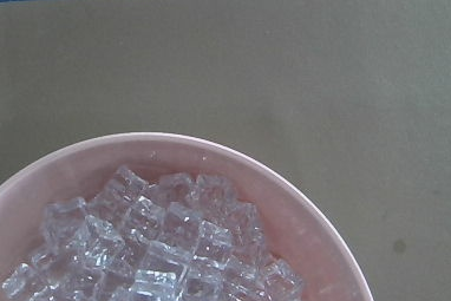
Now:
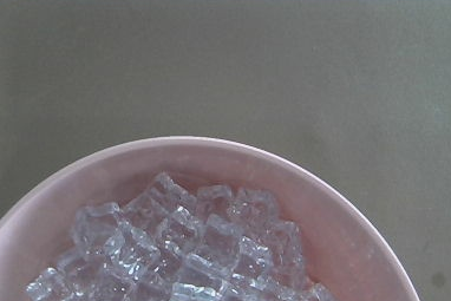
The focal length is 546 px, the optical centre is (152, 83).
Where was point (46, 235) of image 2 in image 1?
[16, 233]
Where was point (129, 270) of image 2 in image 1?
[96, 261]
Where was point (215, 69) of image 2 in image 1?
[173, 60]
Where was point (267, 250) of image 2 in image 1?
[227, 232]
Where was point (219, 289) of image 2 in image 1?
[180, 273]
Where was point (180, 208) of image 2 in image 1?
[141, 198]
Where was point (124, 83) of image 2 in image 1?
[86, 80]
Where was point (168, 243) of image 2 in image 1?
[133, 232]
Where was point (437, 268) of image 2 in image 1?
[397, 235]
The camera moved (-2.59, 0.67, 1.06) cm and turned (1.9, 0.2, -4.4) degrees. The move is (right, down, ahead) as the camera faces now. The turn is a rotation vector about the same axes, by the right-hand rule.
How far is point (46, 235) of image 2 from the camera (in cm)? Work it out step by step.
In image 1: (16, 233)
Lens distortion: small
With the camera's turn undone = (16, 233) rotated by (-1.9, -0.2, 4.4) degrees = (1, 242)
Parallax in x = 1 − 46 = -45 px
Pixels from centre = 1 − 152 = -151 px
Depth = (focal length × move right − pixels from centre × move ahead) ÷ parallax = (546 × (-2.59) − (-151) × 1.06) ÷ (-45) = (-1414.14 − (-160.06)) ÷ (-45) = -1254.08 ÷ (-45) = 27.9 cm
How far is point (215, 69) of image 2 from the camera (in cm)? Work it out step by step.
In image 1: (173, 60)
Lens distortion: small
With the camera's turn undone = (173, 60) rotated by (-1.9, -0.2, 4.4) degrees = (172, 80)
Parallax in x = 172 − 215 = -43 px
Pixels from centre = 172 − 152 = 20 px
Depth = (focal length × move right − pixels from centre × move ahead) ÷ parallax = (546 × (-2.59) − 20 × 1.06) ÷ (-43) = (-1414.14 − 21.2) ÷ (-43) = -1435.34 ÷ (-43) = 33.4 cm
